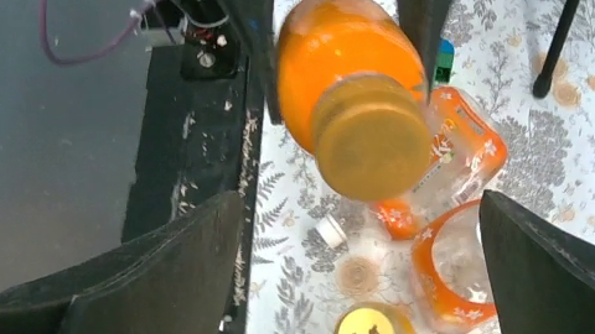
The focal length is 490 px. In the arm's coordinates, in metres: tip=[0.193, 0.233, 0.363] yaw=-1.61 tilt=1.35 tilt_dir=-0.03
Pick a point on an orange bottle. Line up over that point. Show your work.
Orange bottle: at (352, 87)
Going straight down, the gripper lands at: (387, 328)
Error right in the image ≈ -0.001 m
Error up in the image ≈ 0.038 m
Image right, in the arm's axes = (cos(yaw), sin(yaw)) = (cos(-1.61), sin(-1.61)) = (-0.039, -0.999)
Image up, in the arm's axes = (-sin(yaw), cos(yaw)) = (0.999, -0.039)
Move = error right × image right + error up × image up = -0.001 × (-0.039, -0.999) + 0.038 × (0.999, -0.039) = (0.038, 0.000) m
New position = tip + move = (0.193, 0.233) + (0.038, 0.000) = (0.231, 0.233) m
Distance to move = √(0.038² + 0.000²) = 0.038 m
Already lined up (within 0.02 m)? 0.038 ≥ 0.02, so no
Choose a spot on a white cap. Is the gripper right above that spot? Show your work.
White cap: at (330, 229)
Going straight down, the gripper lands at: (387, 328)
Error right in the image ≈ -0.050 m
Error up in the image ≈ 0.083 m
Image right, in the arm's axes = (cos(yaw), sin(yaw)) = (cos(-1.61), sin(-1.61)) = (-0.039, -0.999)
Image up, in the arm's axes = (-sin(yaw), cos(yaw)) = (0.999, -0.039)
Move = error right × image right + error up × image up = -0.050 × (-0.039, -0.999) + 0.083 × (0.999, -0.039) = (0.085, 0.047) m
New position = tip + move = (0.193, 0.233) + (0.085, 0.047) = (0.278, 0.280) m
Distance to move = √(0.085² + 0.047²) = 0.097 m
Lined up (within 0.02 m)? 0.097 ≥ 0.02, so no
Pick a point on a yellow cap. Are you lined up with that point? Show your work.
Yellow cap: at (366, 332)
Going straight down, the gripper lands at: (387, 328)
Error right in the image ≈ -0.006 m
Error up in the image ≈ -0.024 m
Image right, in the arm's axes = (cos(yaw), sin(yaw)) = (cos(-1.61), sin(-1.61)) = (-0.039, -0.999)
Image up, in the arm's axes = (-sin(yaw), cos(yaw)) = (0.999, -0.039)
Move = error right × image right + error up × image up = -0.006 × (-0.039, -0.999) + (-0.024) × (0.999, -0.039) = (-0.024, 0.007) m
New position = tip + move = (0.193, 0.233) + (-0.024, 0.007) = (0.169, 0.240) m
Distance to move = √((-0.024)² + 0.007²) = 0.025 m
Lined up (within 0.02 m)? 0.025 ≥ 0.02, so no
